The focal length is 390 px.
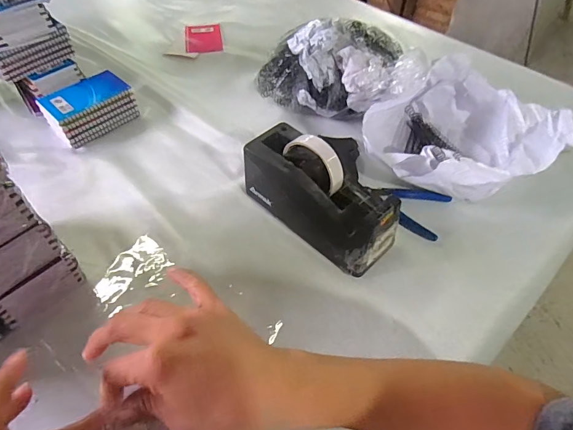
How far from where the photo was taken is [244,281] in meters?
0.459

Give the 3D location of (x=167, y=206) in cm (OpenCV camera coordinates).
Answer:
(-17.2, -1.3, 53.9)

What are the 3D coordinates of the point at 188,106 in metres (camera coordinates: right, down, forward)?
(-0.175, -0.193, 0.669)

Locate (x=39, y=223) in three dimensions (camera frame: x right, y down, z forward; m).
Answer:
(-0.251, 0.008, 0.370)

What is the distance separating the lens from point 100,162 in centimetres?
57.8

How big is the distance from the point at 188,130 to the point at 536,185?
20.79 inches

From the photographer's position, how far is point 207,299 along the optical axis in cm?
26.7

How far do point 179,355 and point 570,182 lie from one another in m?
0.607

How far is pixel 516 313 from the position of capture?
480mm

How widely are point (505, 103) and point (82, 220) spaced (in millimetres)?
643

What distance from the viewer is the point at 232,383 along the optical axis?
0.684 ft

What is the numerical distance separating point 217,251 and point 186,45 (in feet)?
1.746

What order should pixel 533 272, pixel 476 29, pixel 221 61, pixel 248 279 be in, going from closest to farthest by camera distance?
pixel 248 279, pixel 533 272, pixel 221 61, pixel 476 29

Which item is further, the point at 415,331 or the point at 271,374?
the point at 415,331

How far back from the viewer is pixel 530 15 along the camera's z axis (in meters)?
1.180

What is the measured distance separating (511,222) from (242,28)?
0.670 m

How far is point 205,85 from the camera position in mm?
706

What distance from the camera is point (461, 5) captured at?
1348 mm

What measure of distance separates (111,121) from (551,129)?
0.671 metres

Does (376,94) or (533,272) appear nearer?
(533,272)

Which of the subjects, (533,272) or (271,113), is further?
(271,113)

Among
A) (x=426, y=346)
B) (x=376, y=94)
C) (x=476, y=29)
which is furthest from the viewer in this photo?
(x=476, y=29)

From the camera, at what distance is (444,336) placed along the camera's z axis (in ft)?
1.430
